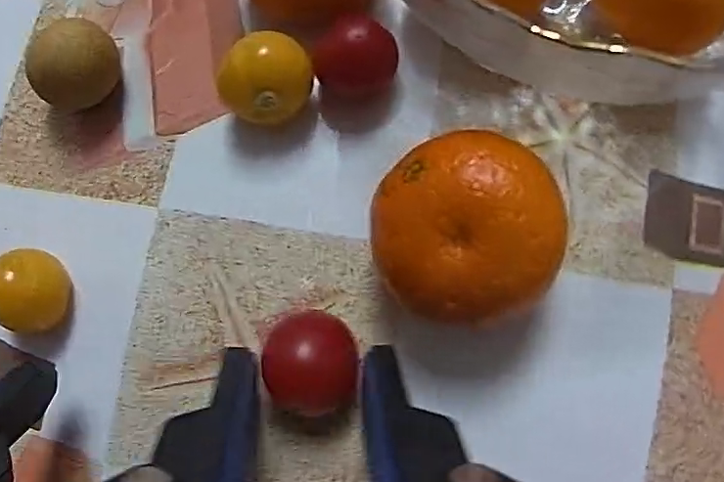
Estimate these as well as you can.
1. In this image, is the small yellow tomato at (262, 75) narrower than 2 inches?
Yes
2. Wider than 0.32 inches? I mean the red tomato at (311, 353).
Yes
3. Please determine how far apart the small yellow tomato at (262, 75) and the red tomato at (311, 353) are.
2.4 inches
4. Say the depth of the red tomato at (311, 353).
4.5 inches
5. Let me know the depth of the small yellow tomato at (262, 75).
5.1 inches
